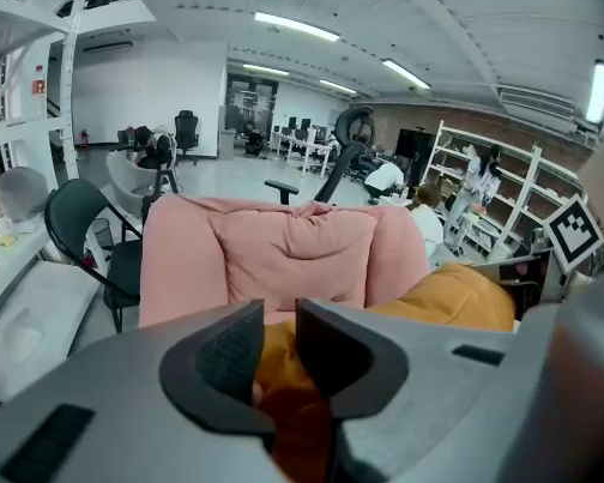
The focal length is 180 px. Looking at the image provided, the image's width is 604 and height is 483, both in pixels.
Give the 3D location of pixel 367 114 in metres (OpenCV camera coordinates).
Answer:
(0.265, -0.475, 0.577)

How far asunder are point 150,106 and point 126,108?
1.861ft

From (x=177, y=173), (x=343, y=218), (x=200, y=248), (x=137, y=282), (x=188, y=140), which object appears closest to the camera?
(x=200, y=248)

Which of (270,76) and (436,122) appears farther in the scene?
(270,76)

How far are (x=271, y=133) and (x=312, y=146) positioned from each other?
189.1cm

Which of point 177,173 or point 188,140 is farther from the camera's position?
point 188,140

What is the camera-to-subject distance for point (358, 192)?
12.708 ft

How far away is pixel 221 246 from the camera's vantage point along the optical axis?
1.006 ft

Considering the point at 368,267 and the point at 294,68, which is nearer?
the point at 368,267

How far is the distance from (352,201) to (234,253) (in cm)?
324.8

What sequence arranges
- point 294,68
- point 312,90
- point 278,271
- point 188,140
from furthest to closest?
1. point 312,90
2. point 294,68
3. point 188,140
4. point 278,271

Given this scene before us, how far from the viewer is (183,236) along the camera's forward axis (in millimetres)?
253

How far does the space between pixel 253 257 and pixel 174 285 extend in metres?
0.14

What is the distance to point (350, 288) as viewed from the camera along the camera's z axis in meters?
0.44

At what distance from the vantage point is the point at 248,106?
13.161ft

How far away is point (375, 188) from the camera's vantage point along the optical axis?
298.3 cm

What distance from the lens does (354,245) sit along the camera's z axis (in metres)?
0.41

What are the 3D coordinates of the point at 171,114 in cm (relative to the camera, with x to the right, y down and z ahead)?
(-276.5, -267.4, 266.8)

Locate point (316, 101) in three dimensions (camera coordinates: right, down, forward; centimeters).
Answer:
(53.7, -400.1, 427.4)

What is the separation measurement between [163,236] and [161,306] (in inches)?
4.11

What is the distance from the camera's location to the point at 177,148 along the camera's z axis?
9.771 feet

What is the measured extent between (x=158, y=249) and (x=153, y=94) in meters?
4.58

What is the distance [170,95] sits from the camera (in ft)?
7.89
